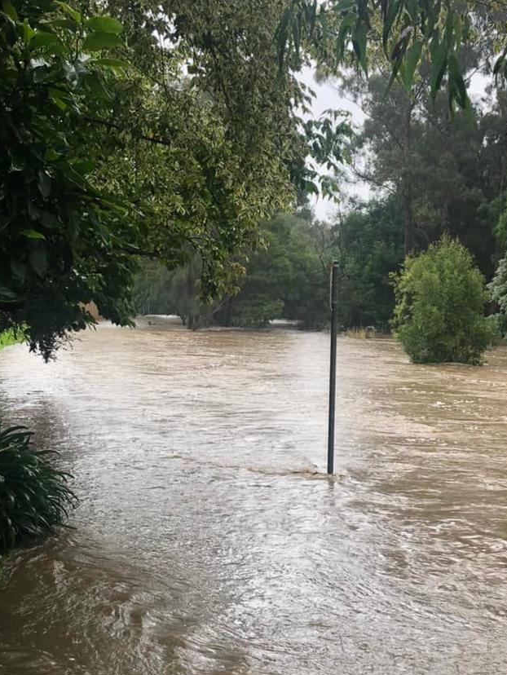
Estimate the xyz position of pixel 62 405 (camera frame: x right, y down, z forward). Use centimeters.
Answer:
(-391, 139, 1589)

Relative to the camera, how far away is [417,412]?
16.3m

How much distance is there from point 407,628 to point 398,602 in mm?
486

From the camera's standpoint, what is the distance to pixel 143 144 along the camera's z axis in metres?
6.10

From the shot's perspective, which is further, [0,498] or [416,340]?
[416,340]

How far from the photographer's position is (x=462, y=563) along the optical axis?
6.52 meters

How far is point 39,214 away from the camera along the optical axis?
112 inches

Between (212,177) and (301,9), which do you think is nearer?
(301,9)

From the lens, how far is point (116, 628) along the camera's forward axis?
5.03 m

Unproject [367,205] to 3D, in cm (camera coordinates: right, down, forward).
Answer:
(828, -964, 5670)

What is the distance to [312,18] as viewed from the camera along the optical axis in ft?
14.1

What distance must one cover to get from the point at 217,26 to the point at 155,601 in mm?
4424

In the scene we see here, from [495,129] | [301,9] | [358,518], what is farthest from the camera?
[495,129]

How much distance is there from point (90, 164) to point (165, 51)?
3.93 meters

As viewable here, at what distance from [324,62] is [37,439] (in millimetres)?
7009

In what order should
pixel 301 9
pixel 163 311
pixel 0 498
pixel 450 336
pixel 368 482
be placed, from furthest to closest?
1. pixel 163 311
2. pixel 450 336
3. pixel 368 482
4. pixel 0 498
5. pixel 301 9

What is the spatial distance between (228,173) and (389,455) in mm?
6304

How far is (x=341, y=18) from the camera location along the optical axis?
6626 mm

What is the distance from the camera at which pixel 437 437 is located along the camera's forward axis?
517 inches

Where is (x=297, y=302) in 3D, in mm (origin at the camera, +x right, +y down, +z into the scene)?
(3421, -2667, 59934)

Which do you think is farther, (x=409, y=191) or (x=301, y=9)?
(x=409, y=191)

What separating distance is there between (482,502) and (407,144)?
140 feet

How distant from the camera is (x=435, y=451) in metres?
11.8
